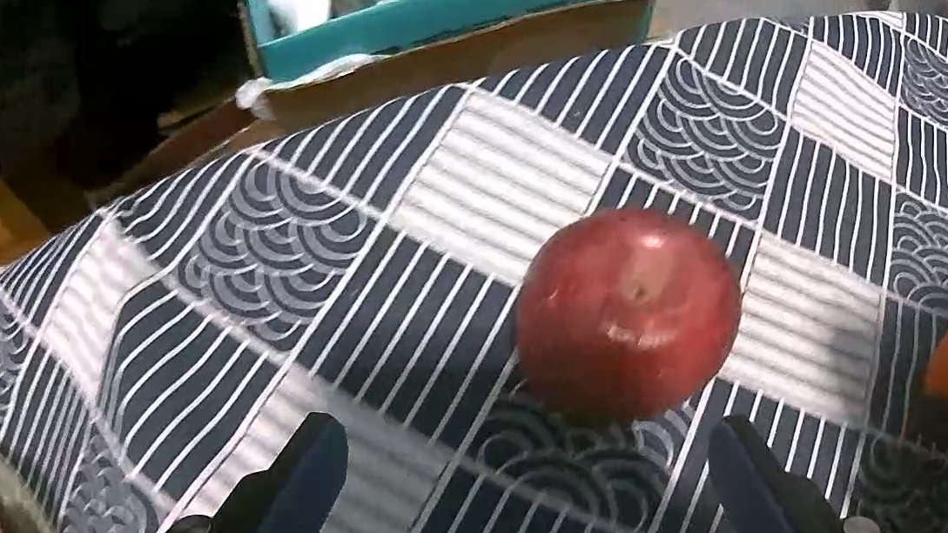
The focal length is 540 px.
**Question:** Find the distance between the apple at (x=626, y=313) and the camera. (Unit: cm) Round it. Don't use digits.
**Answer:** Fifteen centimetres

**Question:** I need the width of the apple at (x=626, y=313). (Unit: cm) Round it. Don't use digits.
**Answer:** Seven centimetres

